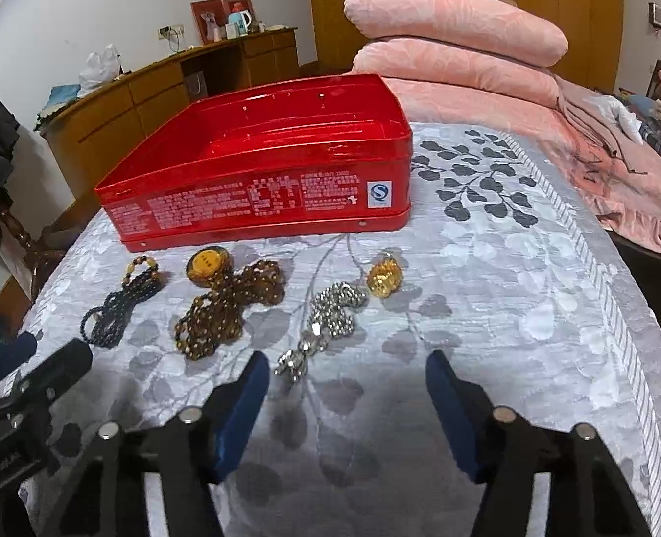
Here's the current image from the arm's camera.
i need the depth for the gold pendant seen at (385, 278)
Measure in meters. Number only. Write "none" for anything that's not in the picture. 0.169
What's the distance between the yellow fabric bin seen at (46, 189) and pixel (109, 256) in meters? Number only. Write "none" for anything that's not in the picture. none
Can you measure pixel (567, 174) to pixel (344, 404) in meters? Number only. 0.741
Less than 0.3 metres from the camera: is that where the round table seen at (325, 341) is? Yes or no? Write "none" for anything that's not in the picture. none
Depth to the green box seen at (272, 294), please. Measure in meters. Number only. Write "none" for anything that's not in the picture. none
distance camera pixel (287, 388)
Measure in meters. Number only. 0.135
